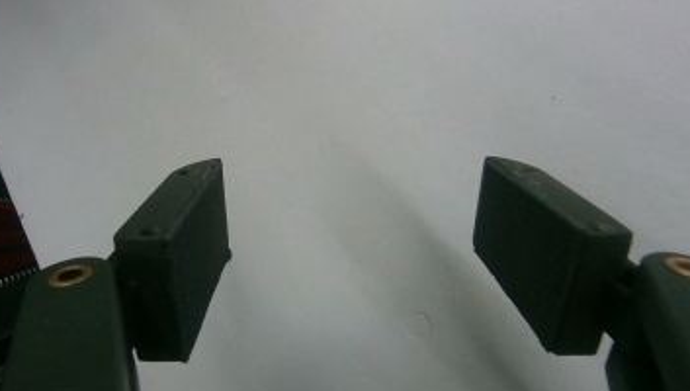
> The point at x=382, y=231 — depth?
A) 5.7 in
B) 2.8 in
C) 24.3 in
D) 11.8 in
A) 5.7 in
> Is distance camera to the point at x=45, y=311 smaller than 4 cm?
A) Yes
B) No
B) No
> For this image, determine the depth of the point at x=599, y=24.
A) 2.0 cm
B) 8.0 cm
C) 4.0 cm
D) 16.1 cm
D) 16.1 cm
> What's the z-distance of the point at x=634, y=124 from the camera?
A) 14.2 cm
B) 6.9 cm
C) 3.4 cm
A) 14.2 cm
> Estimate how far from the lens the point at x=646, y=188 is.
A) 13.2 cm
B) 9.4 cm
A) 13.2 cm
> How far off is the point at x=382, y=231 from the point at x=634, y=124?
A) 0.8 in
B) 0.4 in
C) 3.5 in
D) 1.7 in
C) 3.5 in
